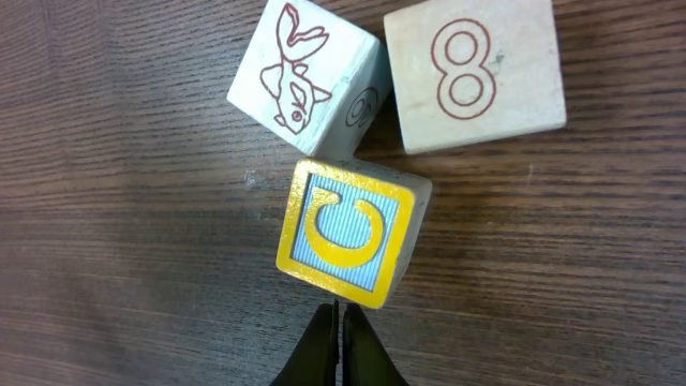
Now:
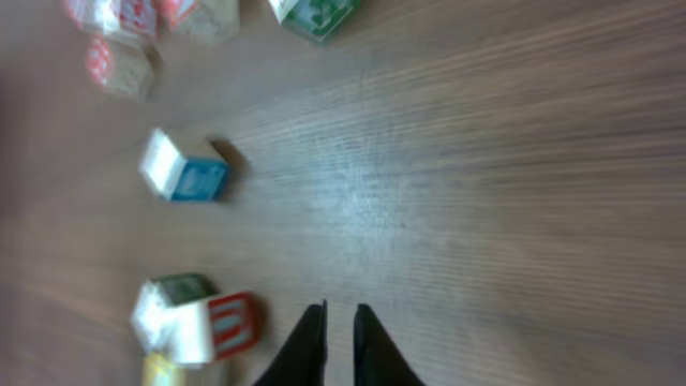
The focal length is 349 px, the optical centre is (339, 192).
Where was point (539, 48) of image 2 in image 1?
out of view
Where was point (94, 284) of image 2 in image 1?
[15, 142]
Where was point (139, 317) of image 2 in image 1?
[240, 93]
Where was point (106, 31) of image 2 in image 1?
out of view
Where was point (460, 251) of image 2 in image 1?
out of view
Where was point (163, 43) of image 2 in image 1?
out of view
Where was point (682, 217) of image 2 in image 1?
out of view
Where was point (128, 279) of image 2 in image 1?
[109, 105]
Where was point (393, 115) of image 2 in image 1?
out of view
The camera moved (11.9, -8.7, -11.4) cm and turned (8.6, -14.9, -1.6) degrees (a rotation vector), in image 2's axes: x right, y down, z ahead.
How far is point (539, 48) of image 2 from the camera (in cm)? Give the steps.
Same point in image 1: out of view, so can't triangulate
Estimated depth ~ 11.2 cm
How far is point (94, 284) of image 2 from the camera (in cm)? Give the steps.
Same point in image 1: (15, 142)
Lens distortion: small
Without the rotation = (15, 142) rotated by (-8.6, 14.9, 1.6) degrees = (156, 193)
Parallax in y = 193 - 284 = -91 px
Pixels from centre = 193 - 192 = 1 px
Depth = (focal length * move down - pixels from centre * move ahead) / parallax = (349 * (-8.7) - 1 * (-11.4)) / (-91) = (-3036.3 - (-11.4)) / (-91) = -3024.9 / (-91) = 33.2 cm
